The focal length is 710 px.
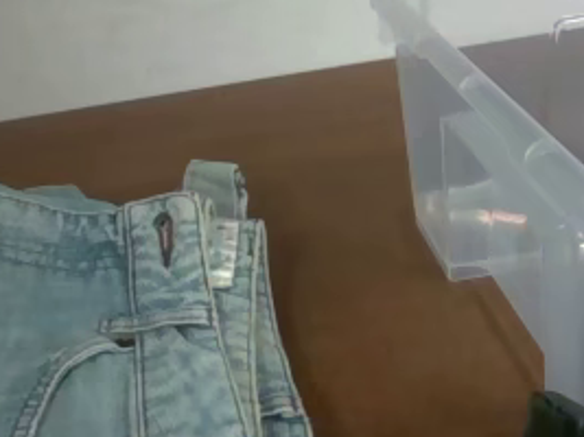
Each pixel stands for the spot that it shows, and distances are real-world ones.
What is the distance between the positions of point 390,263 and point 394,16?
0.436 ft

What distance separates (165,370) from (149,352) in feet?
0.05

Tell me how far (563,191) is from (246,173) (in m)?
0.30

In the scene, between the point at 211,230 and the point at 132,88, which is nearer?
the point at 211,230

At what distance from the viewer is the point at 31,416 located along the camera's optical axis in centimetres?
27.6

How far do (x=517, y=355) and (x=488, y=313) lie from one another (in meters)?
0.03

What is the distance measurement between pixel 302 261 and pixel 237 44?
10.56 inches

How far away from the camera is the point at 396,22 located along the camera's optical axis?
0.34m

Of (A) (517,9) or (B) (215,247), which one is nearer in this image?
(B) (215,247)

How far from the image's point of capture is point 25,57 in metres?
0.58

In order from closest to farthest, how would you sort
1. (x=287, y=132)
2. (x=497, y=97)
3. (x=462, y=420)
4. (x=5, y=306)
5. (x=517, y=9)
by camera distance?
(x=497, y=97), (x=462, y=420), (x=5, y=306), (x=517, y=9), (x=287, y=132)

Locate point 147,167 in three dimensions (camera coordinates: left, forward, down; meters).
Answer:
(0.107, 0.511, -0.038)

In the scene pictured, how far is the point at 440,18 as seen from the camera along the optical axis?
0.38 metres

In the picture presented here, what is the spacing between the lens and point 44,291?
1.115 feet

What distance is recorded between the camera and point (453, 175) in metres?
0.35

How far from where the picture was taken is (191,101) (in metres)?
0.60

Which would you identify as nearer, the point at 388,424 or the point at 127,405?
the point at 127,405

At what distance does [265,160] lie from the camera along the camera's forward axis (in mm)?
505

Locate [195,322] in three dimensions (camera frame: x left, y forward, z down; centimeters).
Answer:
(4.4, 31.6, 4.6)

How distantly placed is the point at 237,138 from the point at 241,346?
0.25 metres

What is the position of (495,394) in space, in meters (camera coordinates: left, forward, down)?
(-0.084, 0.321, 0.074)

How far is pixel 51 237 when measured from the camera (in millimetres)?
352

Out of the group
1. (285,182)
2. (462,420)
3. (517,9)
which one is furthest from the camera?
(285,182)
